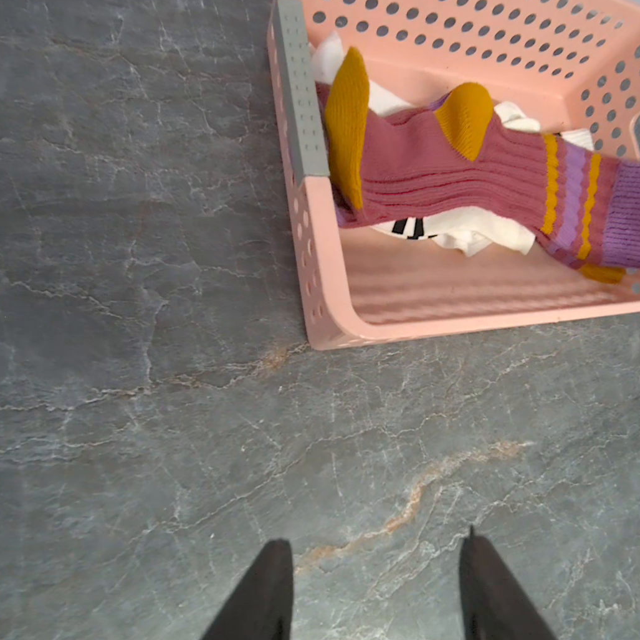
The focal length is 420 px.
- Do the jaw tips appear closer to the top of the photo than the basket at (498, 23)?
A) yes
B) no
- B
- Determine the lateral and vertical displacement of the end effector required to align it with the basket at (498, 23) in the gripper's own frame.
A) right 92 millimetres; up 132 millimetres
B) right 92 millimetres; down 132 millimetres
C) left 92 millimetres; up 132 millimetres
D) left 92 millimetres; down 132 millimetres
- A
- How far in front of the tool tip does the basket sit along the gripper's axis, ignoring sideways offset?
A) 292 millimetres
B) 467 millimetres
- A
